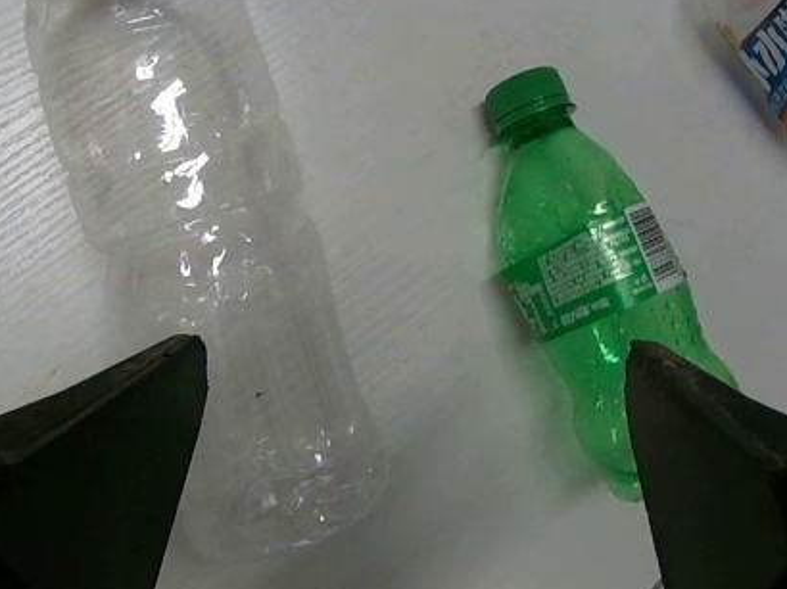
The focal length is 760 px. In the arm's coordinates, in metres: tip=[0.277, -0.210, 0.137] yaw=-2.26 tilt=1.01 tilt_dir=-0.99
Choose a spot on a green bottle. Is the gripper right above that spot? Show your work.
Green bottle: at (596, 279)
Going straight down, the gripper lands at: (276, 337)
Gap right in the picture: about 0.094 m
Gap up in the picture: about 0.019 m
Picture right, in the arm's axes = (cos(yaw), sin(yaw)) = (cos(-2.26), sin(-2.26)) = (-0.636, -0.772)
Picture up, in the arm's axes = (-sin(yaw), cos(yaw)) = (0.772, -0.636)
Move = gap right * picture right + gap up * picture up = 0.094 * (-0.636, -0.772) + 0.019 * (0.772, -0.636) = (-0.045, -0.085) m
New position = tip + move = (0.277, -0.210) + (-0.045, -0.085) = (0.232, -0.295) m
Length of the move = sqrt((-0.045)^2 + (-0.085)^2) = 0.096 m
Lined up (within 0.02 m)? 0.096 >= 0.02, so no
